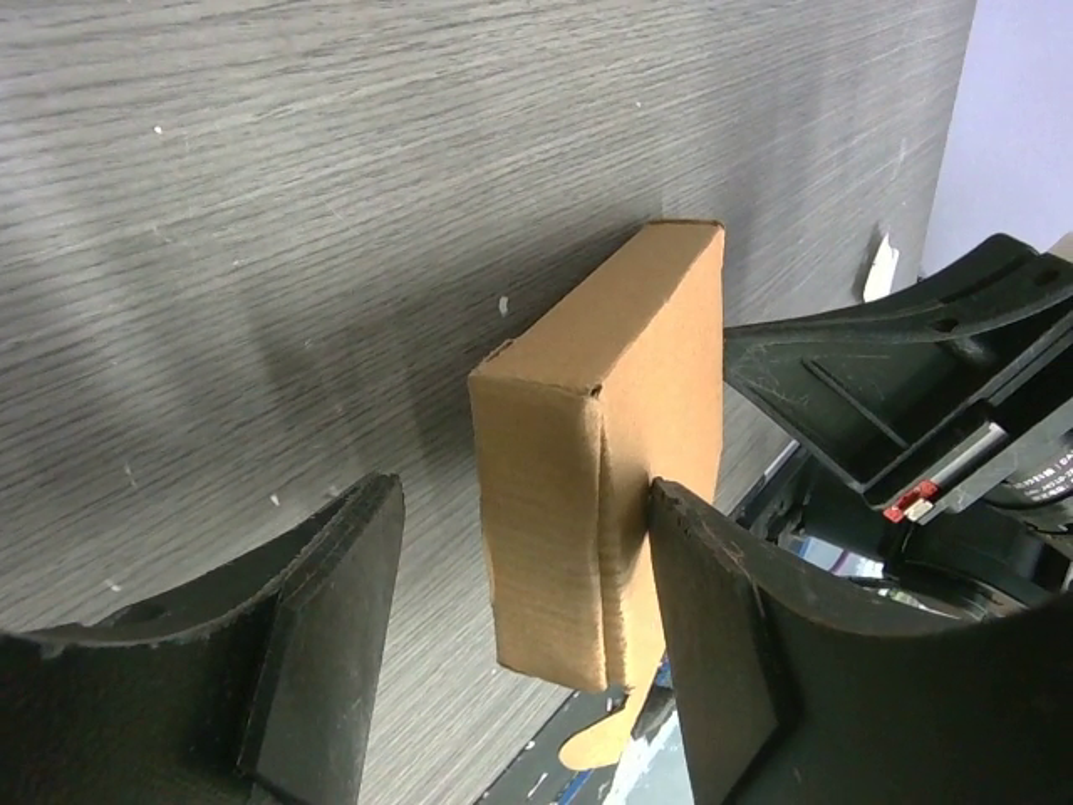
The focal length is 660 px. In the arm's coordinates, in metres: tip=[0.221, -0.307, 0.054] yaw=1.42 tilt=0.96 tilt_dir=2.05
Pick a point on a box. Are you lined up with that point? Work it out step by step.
Box: at (601, 401)
Where the gripper would land if lowered vertically: (523, 486)
Error right in the picture ≈ -0.004 m
Error up in the picture ≈ 0.028 m
Picture right, in the arm's axes = (cos(yaw), sin(yaw)) = (cos(1.42), sin(1.42)) = (0.150, 0.989)
Picture up, in the arm's axes = (-sin(yaw), cos(yaw)) = (-0.989, 0.150)
Move = error right × picture right + error up × picture up = -0.004 × (0.150, 0.989) + 0.028 × (-0.989, 0.150) = (-0.028, 0.000) m
New position = tip + move = (0.221, -0.307) + (-0.028, 0.000) = (0.193, -0.307) m
Length of the move = √((-0.028)² + 0.000²) = 0.028 m
Lined up (within 0.02 m)? 0.028 ≥ 0.02, so no
